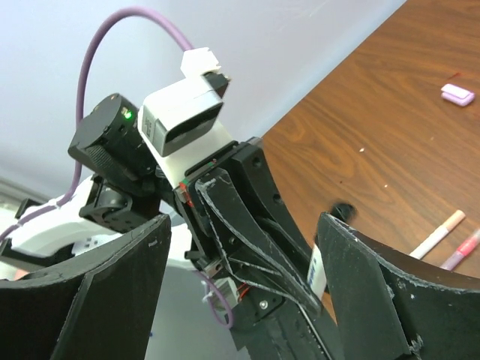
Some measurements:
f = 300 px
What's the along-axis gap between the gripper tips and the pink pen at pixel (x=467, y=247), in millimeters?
92 mm more.
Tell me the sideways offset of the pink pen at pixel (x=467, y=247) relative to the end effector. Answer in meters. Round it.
Roughly 0.28 m to the right.
